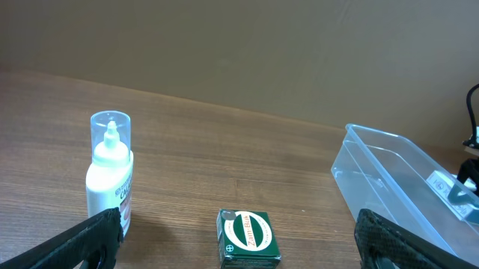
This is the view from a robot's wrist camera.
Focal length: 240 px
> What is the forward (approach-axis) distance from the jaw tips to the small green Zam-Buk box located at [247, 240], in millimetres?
113 mm
